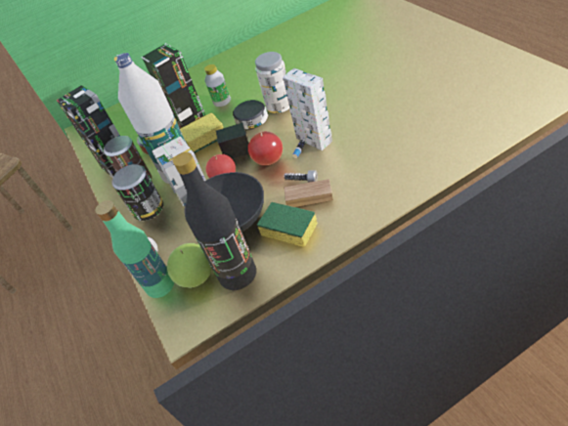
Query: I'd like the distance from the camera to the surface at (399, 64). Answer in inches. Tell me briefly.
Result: The distance between the lens and the surface at (399, 64) is 49.4 inches.
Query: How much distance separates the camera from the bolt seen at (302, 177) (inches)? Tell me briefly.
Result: In camera coordinates, the bolt seen at (302, 177) has a depth of 40.1 inches.
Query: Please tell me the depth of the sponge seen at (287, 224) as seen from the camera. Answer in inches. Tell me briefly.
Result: In this image, the depth of the sponge seen at (287, 224) is roughly 36.2 inches.
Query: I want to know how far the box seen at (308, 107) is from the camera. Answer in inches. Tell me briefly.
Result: The camera is separated from the box seen at (308, 107) by 40.1 inches.
